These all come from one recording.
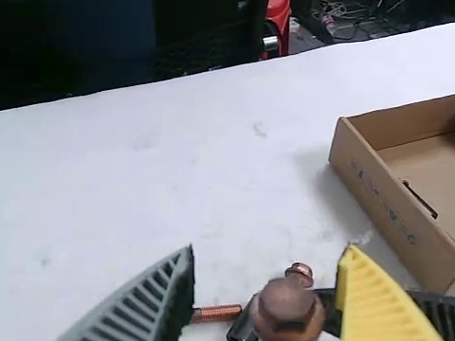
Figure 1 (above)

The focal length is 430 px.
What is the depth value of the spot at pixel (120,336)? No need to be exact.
Around 88 mm.
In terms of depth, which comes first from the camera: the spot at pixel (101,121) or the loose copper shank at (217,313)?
The loose copper shank at (217,313).
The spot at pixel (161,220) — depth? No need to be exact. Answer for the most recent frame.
Around 347 mm.
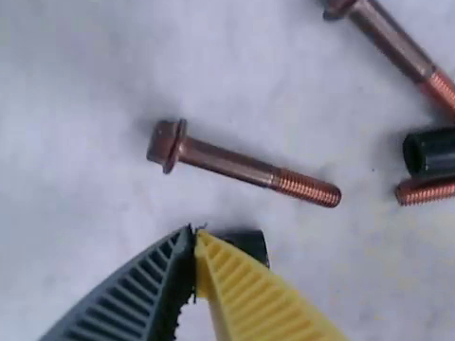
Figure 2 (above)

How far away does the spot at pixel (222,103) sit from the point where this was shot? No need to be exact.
Around 165 mm.
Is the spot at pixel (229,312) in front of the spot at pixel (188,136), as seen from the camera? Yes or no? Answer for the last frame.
Yes.
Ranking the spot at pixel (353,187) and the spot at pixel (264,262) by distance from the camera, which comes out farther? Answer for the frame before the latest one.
The spot at pixel (353,187).
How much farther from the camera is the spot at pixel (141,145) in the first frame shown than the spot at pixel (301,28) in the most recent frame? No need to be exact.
257 mm.
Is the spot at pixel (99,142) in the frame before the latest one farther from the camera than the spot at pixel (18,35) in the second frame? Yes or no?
Yes.
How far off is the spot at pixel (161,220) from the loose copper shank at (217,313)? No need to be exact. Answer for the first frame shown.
Around 93 mm.
